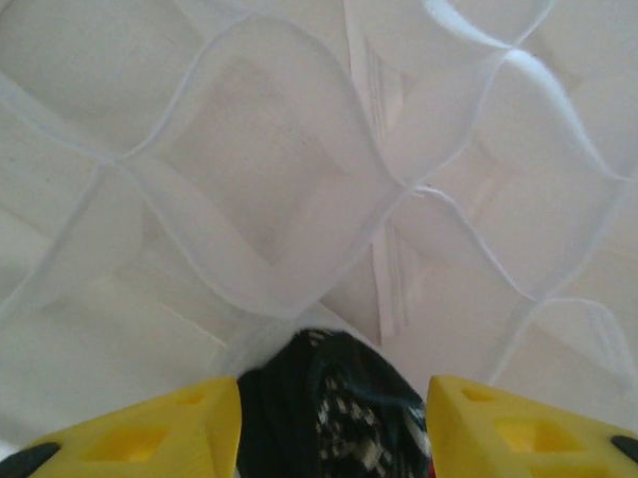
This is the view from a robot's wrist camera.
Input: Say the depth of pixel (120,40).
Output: ~19.3 cm
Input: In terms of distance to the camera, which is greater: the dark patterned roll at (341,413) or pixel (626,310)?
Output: Pixel (626,310)
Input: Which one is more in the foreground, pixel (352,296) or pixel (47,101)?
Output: Pixel (47,101)
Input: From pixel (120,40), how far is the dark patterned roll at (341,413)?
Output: ~18.9 cm
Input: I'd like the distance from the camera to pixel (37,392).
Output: ~21.7 cm
